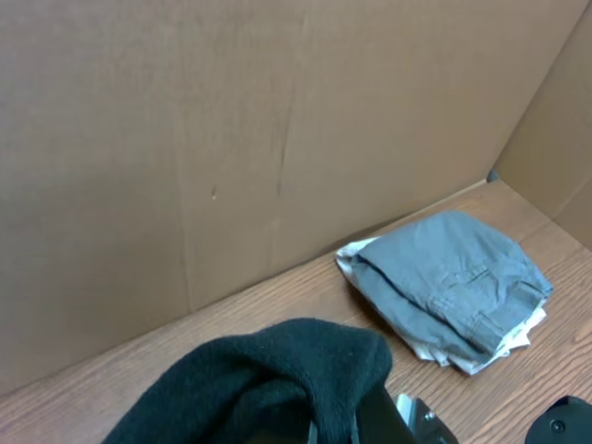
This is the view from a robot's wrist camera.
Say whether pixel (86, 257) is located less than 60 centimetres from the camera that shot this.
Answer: yes
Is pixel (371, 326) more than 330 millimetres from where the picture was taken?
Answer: yes
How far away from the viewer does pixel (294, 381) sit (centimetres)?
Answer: 7.5 centimetres
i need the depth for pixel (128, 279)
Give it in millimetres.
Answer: 512 millimetres
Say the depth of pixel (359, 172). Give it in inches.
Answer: 25.3 inches
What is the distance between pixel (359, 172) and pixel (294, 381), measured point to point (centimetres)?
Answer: 58.9 centimetres
